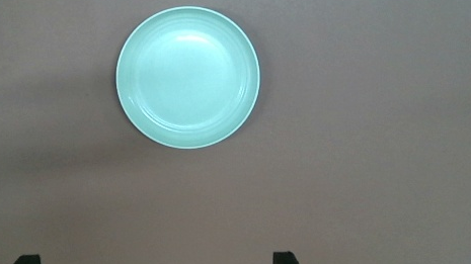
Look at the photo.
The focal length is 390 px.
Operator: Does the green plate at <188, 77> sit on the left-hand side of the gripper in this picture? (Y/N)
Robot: N.
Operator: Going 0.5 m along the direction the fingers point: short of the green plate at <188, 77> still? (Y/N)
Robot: N.
